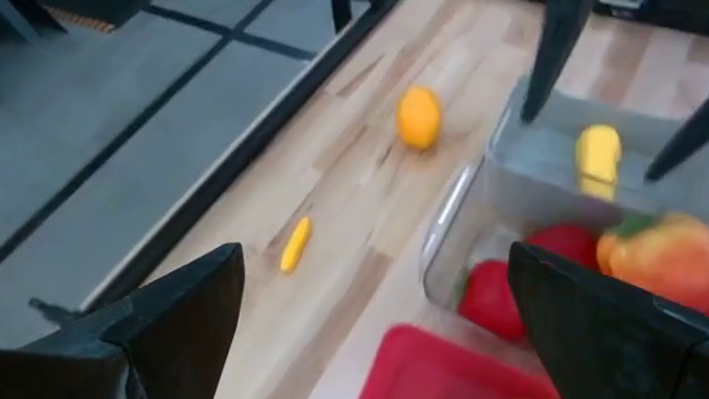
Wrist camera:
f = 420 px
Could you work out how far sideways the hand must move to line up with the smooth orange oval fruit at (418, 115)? Estimate: 7.9 cm right.
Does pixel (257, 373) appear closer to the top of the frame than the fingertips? No.
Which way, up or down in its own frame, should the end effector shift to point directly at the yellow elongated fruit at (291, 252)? Move the gripper down.
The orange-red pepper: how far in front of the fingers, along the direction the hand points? 14.8 cm along the approach axis.
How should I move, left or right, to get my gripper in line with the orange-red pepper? Right, as far as I can tell.
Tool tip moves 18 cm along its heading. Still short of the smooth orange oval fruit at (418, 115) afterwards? yes
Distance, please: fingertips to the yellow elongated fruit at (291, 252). My estimate: 34.3 cm.
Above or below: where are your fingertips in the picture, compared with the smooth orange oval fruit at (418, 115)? In the picture, the fingertips are below the smooth orange oval fruit at (418, 115).
